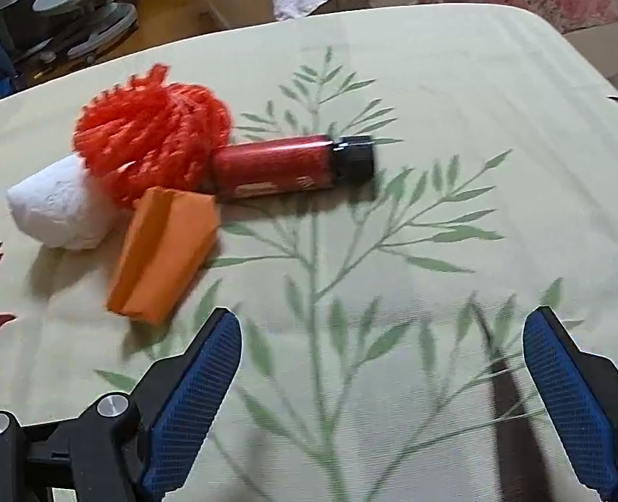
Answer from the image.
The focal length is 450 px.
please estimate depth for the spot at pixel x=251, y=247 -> approximately 18.2 centimeters
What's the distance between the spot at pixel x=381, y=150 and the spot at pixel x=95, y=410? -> approximately 17.0 centimeters
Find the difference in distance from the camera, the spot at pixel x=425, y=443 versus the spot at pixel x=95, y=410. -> approximately 4.5 centimeters
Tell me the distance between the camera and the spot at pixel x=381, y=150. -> approximately 20.8 centimeters
